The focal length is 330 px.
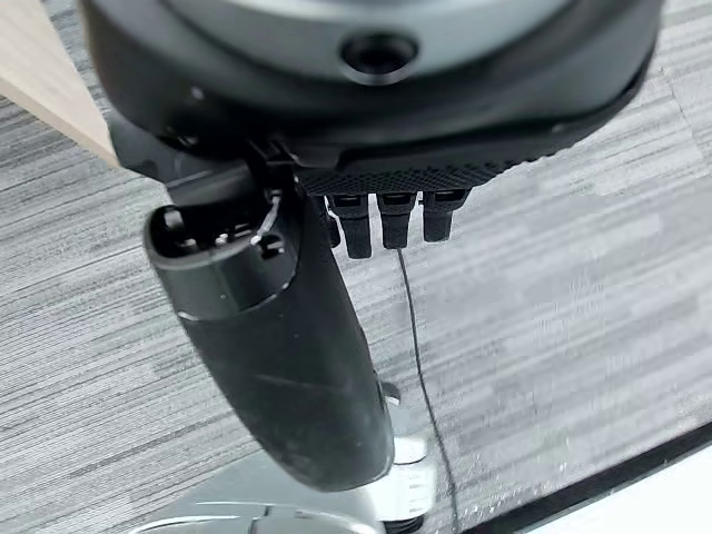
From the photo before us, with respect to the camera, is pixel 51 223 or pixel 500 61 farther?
pixel 51 223

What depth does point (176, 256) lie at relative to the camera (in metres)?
0.064

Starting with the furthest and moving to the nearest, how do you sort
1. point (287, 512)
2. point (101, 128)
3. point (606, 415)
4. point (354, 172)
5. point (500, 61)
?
point (606, 415) → point (101, 128) → point (287, 512) → point (354, 172) → point (500, 61)

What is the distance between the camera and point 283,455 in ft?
0.292

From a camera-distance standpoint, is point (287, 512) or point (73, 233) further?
point (73, 233)

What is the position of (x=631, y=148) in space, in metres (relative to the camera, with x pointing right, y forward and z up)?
(0.524, 0.638, 0.248)

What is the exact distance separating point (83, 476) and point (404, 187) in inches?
31.31

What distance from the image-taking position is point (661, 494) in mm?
641

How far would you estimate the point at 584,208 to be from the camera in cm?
63.2

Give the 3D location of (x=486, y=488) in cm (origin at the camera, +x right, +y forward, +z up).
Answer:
(24.4, 62.7, -39.1)

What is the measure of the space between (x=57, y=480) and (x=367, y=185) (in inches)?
32.37

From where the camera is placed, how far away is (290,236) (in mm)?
67

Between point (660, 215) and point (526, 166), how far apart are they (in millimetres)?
278

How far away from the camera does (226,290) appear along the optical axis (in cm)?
6.5

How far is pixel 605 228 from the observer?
0.635 meters

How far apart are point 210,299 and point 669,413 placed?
0.901m

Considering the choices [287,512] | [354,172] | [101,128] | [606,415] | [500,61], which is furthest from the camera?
[606,415]

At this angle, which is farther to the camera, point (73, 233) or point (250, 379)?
point (73, 233)

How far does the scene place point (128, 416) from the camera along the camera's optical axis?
0.593m

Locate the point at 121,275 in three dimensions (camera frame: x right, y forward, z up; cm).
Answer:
(-41.4, 59.7, 0.6)

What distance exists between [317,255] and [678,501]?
37.82 inches

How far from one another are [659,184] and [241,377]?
2.798 feet

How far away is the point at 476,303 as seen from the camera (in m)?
0.621
